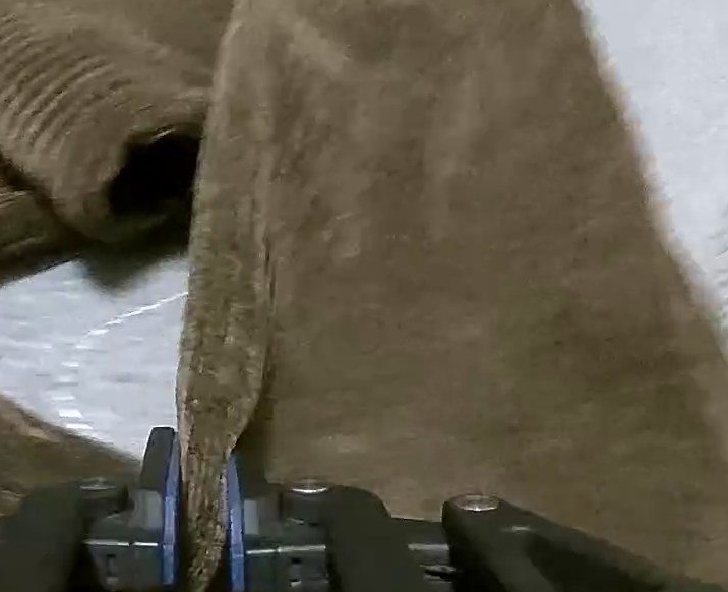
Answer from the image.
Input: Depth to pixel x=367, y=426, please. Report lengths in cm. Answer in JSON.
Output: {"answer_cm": 20.4}
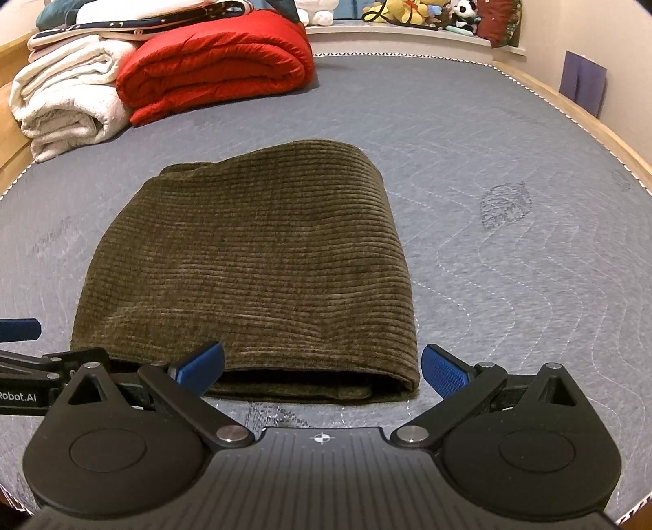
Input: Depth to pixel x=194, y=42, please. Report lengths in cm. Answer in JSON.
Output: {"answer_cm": 57.0}
